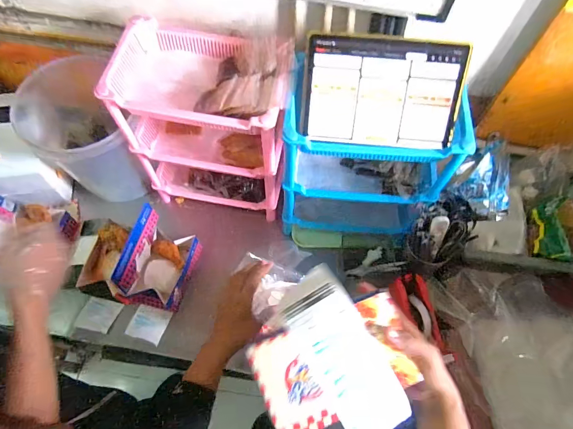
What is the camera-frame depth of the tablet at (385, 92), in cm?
56.3
